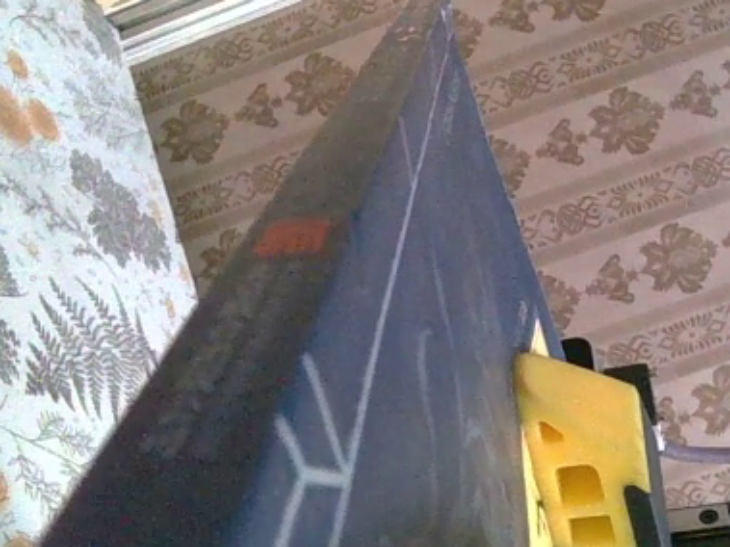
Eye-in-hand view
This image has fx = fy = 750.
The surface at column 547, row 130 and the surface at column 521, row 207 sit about 80 millimeters from each other.
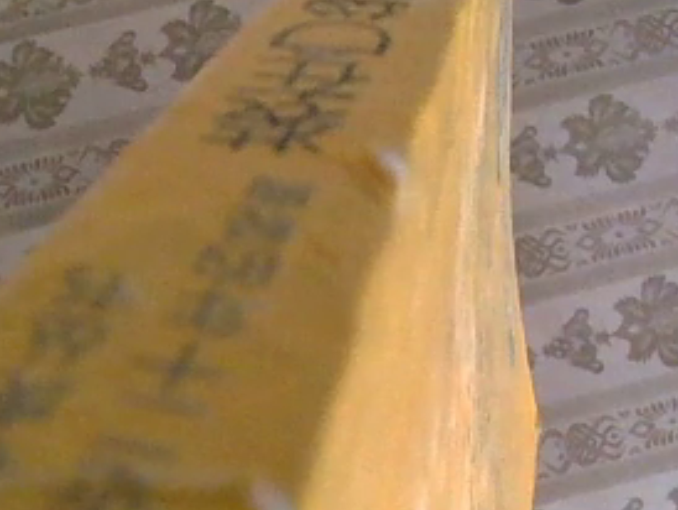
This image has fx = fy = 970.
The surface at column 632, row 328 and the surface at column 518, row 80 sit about 202 millimeters from each other.
